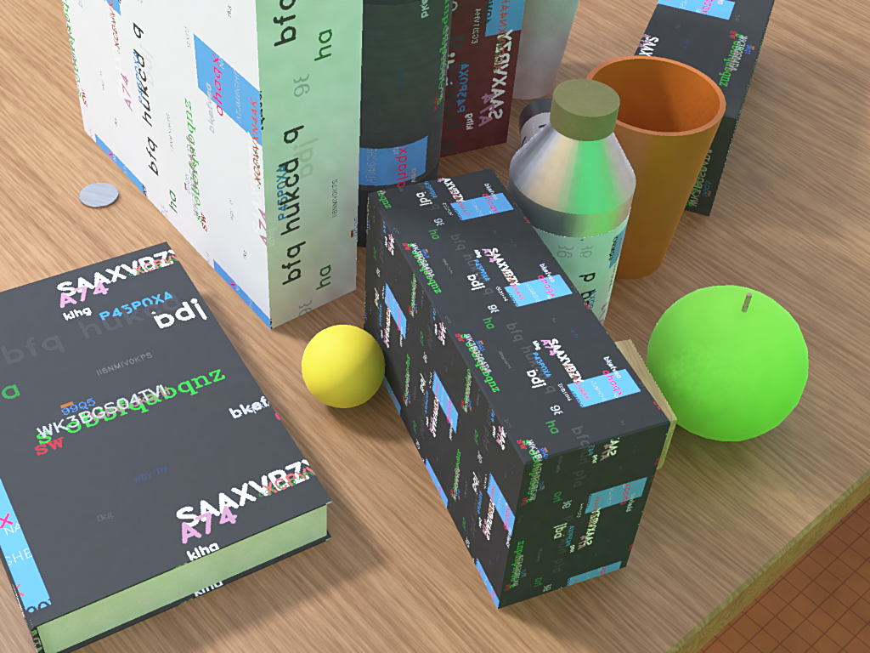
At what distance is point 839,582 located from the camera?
4.652ft

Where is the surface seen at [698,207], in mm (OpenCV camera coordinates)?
(155, -70, 697)

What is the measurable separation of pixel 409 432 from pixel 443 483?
0.04 m

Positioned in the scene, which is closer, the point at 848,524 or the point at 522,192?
the point at 522,192

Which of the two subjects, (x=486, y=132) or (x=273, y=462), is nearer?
(x=273, y=462)

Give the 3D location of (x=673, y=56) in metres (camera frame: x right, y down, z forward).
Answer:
(0.139, -0.157, 0.691)

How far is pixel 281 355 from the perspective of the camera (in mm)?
597

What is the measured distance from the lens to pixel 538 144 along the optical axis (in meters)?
0.55

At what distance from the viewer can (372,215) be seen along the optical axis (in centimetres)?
54.0

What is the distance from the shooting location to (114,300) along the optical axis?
0.58 metres

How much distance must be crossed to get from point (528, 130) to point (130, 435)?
31.2 cm

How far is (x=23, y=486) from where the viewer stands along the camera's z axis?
0.50 metres

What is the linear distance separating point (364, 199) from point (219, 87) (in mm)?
122

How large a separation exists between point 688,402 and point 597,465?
10.6 centimetres

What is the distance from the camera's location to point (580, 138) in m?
0.53

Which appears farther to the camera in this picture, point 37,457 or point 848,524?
point 848,524

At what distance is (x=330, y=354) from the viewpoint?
549 millimetres
